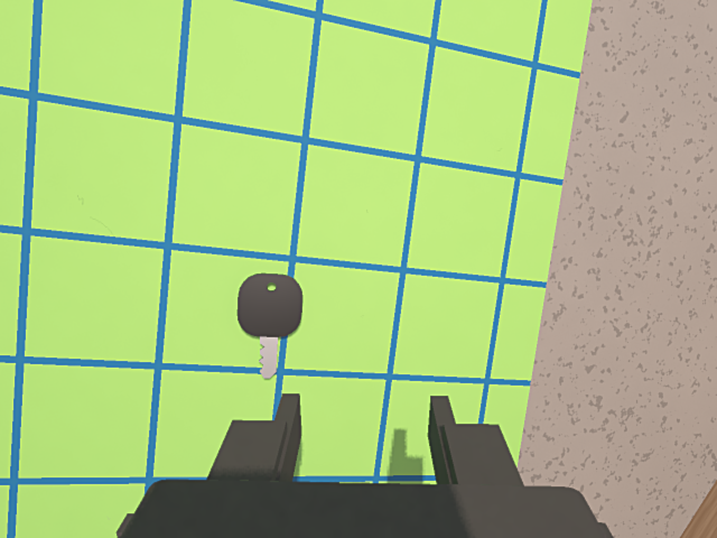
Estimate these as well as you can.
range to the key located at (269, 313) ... 18 centimetres
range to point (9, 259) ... 16 centimetres
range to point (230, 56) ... 17 centimetres
